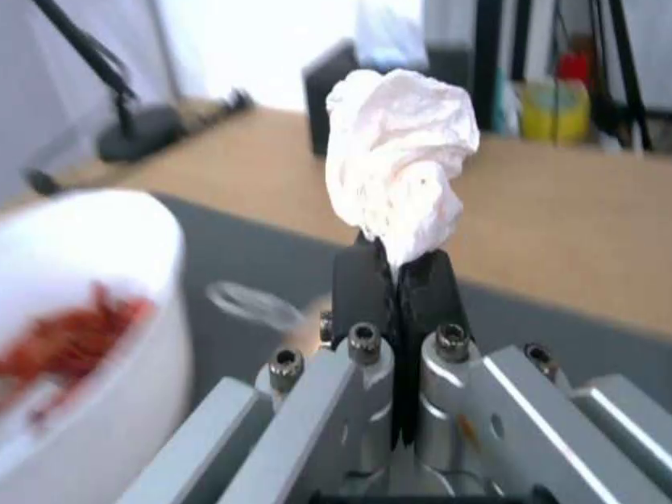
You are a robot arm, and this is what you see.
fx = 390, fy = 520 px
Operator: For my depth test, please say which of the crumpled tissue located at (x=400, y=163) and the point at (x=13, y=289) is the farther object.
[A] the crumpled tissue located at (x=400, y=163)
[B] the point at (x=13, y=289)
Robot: B
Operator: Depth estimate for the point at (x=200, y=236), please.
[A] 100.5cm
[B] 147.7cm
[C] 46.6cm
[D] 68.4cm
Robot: C
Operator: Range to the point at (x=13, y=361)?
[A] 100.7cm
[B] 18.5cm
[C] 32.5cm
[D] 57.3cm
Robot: C
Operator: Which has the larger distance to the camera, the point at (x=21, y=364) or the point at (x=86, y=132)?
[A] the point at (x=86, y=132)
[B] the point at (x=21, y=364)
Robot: A
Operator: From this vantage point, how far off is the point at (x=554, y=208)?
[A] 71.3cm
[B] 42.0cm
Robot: B
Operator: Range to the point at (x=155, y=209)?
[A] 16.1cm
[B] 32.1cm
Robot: B
